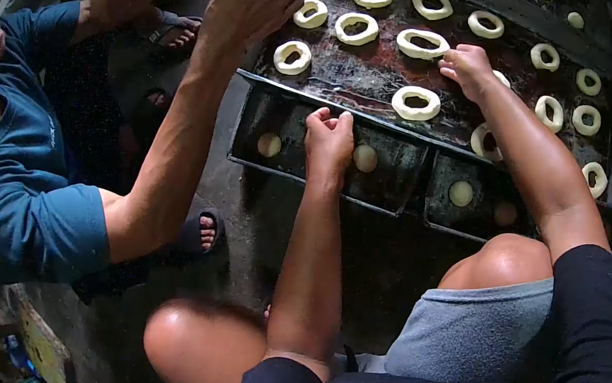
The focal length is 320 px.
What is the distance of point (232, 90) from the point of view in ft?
2.330

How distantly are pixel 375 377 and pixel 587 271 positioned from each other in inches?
10.82

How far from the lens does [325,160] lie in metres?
0.394

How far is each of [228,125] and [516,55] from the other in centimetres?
67.0

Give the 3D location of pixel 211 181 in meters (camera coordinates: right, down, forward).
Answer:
(-0.237, -0.024, 0.762)

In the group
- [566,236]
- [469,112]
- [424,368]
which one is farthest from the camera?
[469,112]

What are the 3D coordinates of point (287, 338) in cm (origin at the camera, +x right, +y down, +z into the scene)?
(-3.0, 17.0, 34.6)

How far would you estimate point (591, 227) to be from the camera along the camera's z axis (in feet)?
0.755

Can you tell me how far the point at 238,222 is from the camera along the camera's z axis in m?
0.723

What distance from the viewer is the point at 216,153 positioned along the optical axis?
0.755m

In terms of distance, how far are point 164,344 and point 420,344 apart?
31.6 centimetres

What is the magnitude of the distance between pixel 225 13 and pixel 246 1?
2.2cm

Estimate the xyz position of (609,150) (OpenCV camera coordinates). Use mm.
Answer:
(632, -94, 436)

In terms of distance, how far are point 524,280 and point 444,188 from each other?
1.179ft

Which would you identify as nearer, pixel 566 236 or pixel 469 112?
pixel 566 236

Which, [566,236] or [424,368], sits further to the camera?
[424,368]

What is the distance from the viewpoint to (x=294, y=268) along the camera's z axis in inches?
14.64

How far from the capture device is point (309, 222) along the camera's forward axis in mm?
380

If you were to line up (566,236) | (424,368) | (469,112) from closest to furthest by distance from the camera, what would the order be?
(566,236), (424,368), (469,112)

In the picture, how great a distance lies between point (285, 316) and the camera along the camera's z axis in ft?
1.170

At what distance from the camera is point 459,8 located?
0.525 m

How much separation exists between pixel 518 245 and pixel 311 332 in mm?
254
